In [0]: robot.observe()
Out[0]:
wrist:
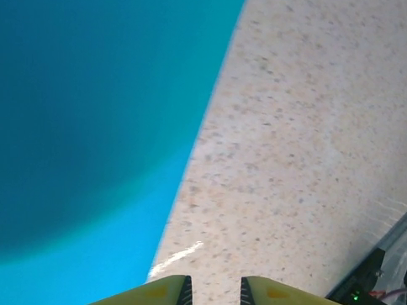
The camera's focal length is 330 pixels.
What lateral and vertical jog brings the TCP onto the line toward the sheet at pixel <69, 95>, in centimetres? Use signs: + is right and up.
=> [-5, 5]
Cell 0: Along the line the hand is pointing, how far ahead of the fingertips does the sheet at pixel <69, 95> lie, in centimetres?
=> 3
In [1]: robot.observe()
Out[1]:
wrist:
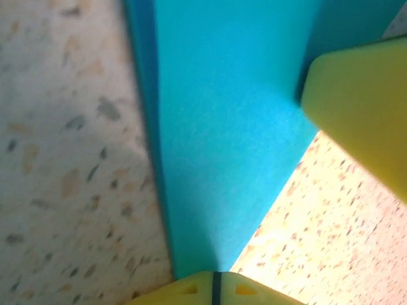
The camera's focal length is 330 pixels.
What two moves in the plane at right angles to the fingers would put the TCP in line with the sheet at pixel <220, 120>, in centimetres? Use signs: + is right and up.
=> [0, 5]
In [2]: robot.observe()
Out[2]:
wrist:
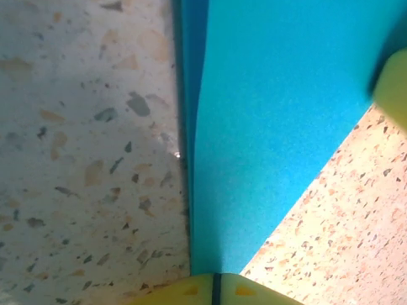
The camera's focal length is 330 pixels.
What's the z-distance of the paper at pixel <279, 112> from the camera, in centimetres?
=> 8
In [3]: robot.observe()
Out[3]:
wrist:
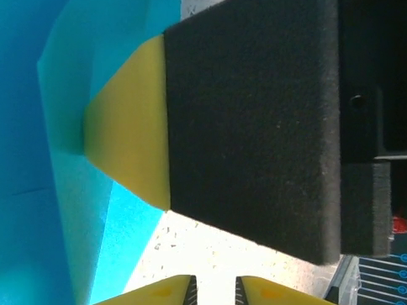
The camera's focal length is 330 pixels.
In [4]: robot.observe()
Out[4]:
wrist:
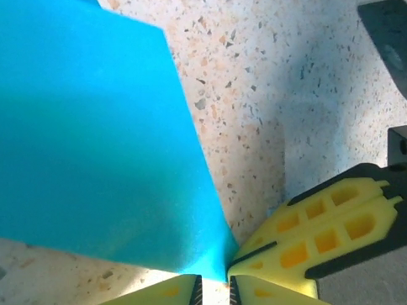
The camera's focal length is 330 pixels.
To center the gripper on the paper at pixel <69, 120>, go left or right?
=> left
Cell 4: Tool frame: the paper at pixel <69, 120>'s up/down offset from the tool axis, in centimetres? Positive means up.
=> 5
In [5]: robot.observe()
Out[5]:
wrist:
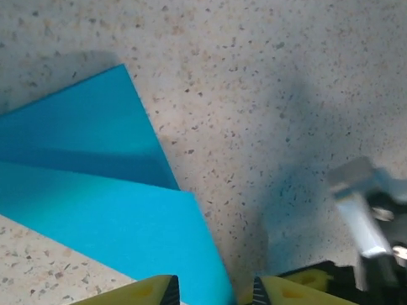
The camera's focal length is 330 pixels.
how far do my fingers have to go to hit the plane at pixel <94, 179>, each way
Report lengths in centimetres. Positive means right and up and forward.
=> [-6, 0, 6]
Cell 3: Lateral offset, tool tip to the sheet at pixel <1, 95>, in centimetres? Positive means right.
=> -6
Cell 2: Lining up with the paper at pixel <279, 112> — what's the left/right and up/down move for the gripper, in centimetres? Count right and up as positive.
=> [1, 5]
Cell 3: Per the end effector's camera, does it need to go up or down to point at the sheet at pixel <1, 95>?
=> up
